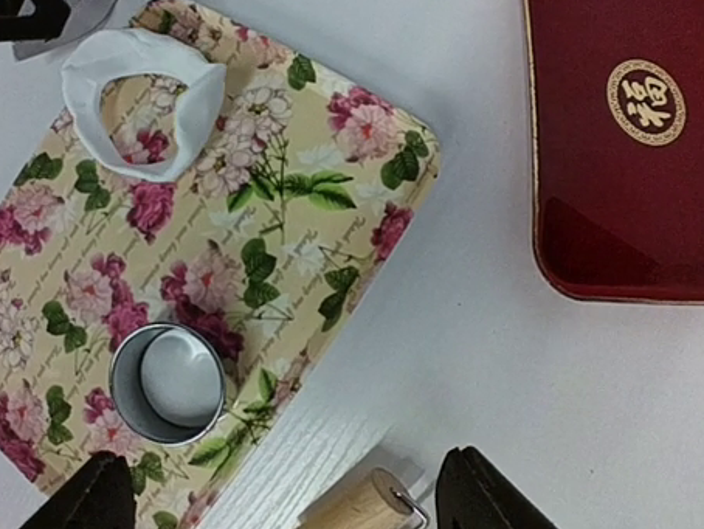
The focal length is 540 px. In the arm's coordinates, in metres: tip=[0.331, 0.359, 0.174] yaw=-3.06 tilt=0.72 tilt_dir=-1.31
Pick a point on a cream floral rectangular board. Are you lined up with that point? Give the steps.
Cream floral rectangular board: pixel (258, 252)
Where the gripper would land if lowered vertically: (346, 389)
Offset right in the picture ≈ -0.045 m
Offset up in the picture ≈ 0.073 m
Picture right, in the arm's axes = (cos(yaw), sin(yaw)) = (cos(-3.06), sin(-3.06)) = (-0.997, -0.082)
Picture up, in the arm's axes = (-sin(yaw), cos(yaw)) = (0.082, -0.997)
Move = offset right × picture right + offset up × picture up = -0.045 × (-0.997, -0.082) + 0.073 × (0.082, -0.997) = (0.051, -0.069) m
Target = tip + move = (0.331, 0.359) + (0.051, -0.069) = (0.382, 0.290) m
Distance to move = √(0.051² + (-0.069)²) = 0.086 m
Lined up (within 0.02 m)? 0.086 ≥ 0.02, so no
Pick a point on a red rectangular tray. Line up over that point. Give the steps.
Red rectangular tray: pixel (658, 210)
Where the gripper would land if lowered vertically: (346, 389)
Offset right in the picture ≈ 0.182 m
Offset up in the picture ≈ 0.085 m
Picture right, in the arm's axes = (cos(yaw), sin(yaw)) = (cos(-3.06), sin(-3.06)) = (-0.997, -0.082)
Picture up, in the arm's axes = (-sin(yaw), cos(yaw)) = (0.082, -0.997)
Move = offset right × picture right + offset up × picture up = 0.182 × (-0.997, -0.082) + 0.085 × (0.082, -0.997) = (-0.174, -0.100) m
Target = tip + move = (0.331, 0.359) + (-0.174, -0.100) = (0.157, 0.259) m
Distance to move = √((-0.174)² + (-0.100)²) = 0.201 m
Already lined up (within 0.02 m)? 0.201 ≥ 0.02, so no
